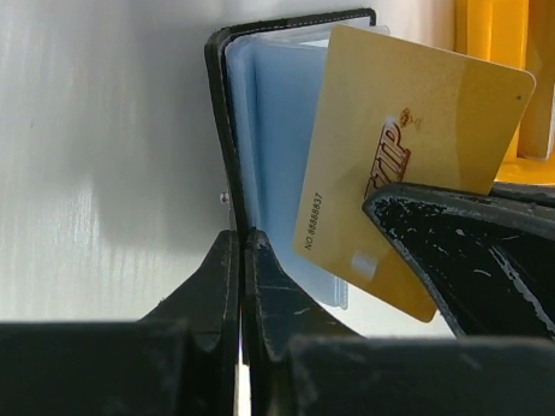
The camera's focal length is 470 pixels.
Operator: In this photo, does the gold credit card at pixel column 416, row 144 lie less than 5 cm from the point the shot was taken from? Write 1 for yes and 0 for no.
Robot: 0
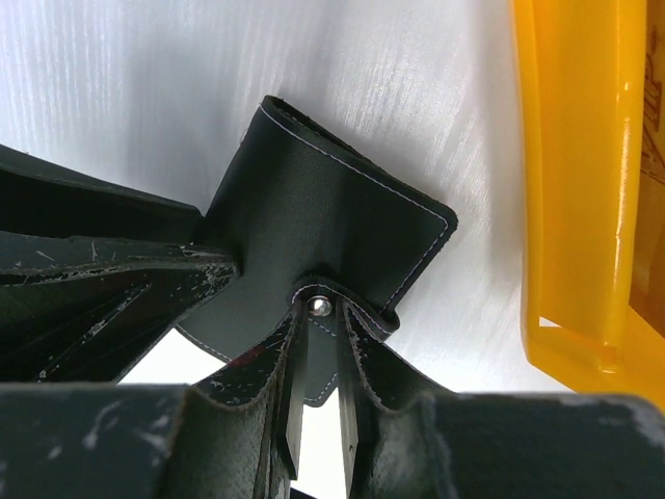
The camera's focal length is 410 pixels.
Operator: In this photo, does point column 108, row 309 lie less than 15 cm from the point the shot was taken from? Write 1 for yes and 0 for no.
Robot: 1
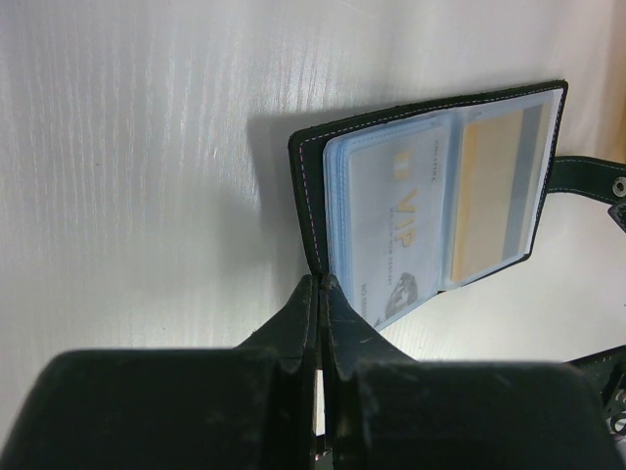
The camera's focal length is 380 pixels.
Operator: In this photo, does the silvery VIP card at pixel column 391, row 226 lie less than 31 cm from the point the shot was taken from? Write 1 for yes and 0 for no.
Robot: 1
